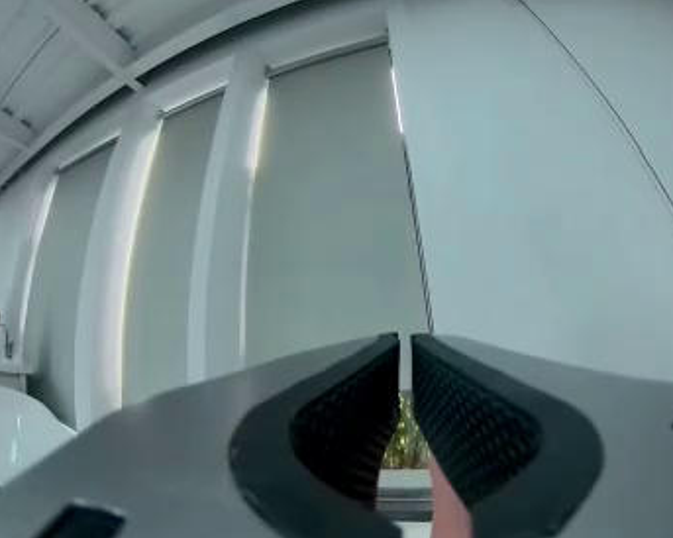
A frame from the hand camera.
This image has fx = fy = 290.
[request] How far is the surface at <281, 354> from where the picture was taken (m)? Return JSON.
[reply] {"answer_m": 1.22}
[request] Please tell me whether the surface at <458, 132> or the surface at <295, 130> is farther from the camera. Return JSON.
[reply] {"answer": "surface at <295, 130>"}
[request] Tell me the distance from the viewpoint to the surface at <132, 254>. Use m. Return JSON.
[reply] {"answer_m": 1.80}
